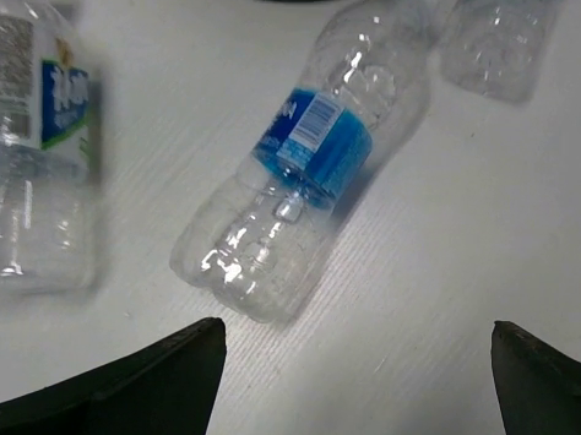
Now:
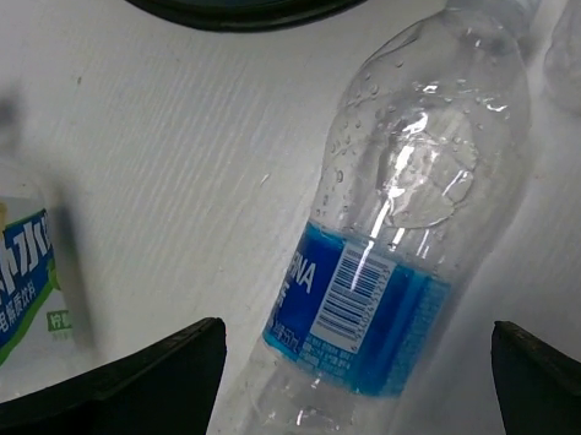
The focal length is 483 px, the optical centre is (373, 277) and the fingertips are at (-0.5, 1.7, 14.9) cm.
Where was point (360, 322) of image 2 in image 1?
[320, 135]
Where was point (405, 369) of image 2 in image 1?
[340, 180]
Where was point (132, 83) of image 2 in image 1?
[171, 12]
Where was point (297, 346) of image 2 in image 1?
[278, 145]
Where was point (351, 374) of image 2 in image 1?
[309, 164]
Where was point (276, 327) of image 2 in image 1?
[265, 140]
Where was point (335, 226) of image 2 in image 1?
[312, 87]
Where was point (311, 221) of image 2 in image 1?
[297, 86]
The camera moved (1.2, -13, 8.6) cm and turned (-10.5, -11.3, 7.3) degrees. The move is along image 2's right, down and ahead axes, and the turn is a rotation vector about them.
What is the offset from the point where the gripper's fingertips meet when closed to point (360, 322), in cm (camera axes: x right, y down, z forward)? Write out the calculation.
In image 1: (320, 135)
Lens distortion: small
With the camera's turn undone = (320, 135) rotated by (10.5, 11.3, -7.3) degrees = (390, 36)
Shift in y = 36 - 322 = -286 px
Pixels from centre = 36 - 277 = -241 px
Depth = (focal length * move down - pixels from centre * move ahead) / shift = (483 * (-13) - (-241) * 8.6) / (-286) = (-6279 - (-2072.6)) / (-286) = -4206.4 / (-286) = 14.7 cm
Right of the camera = (x - centre x) * depth / focal length = (360 - 373) * 14.7 / 483 = -0.4 cm
Down from the camera = (y - centre y) * depth / focal length = (322 - 277) * 14.7 / 483 = 1.4 cm
Offset = (right, down, depth) - fingertips = (-0.4, 1.4, 14.7) - (-0.5, 1.7, 14.9) = (0.1, -0.3, -0.2) cm
Between the fingers? yes
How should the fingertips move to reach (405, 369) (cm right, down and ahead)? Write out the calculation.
In image 1: (340, 180)
Lens distortion: small
With the camera's turn undone = (340, 180) rotated by (10.5, 11.3, -7.3) degrees = (418, 82)
Shift in y = 82 - 369 = -287 px
Pixels from centre = 82 - 277 = -195 px
Depth = (focal length * move down - pixels from centre * move ahead) / shift = (483 * (-13) - (-195) * 8.6) / (-287) = (-6279 - (-1677)) / (-287) = -4602 / (-287) = 16.0 cm
Right of the camera = (x - centre x) * depth / focal length = (405 - 373) * 16.0 / 483 = 1.1 cm
Down from the camera = (y - centre y) * depth / focal length = (369 - 277) * 16.0 / 483 = 3.0 cm
Offset = (right, down, depth) - fingertips = (1.1, 3.0, 16.0) - (-0.5, 1.7, 14.9) = (1.6, 1.3, 1.1) cm
Between the fingers? maybe
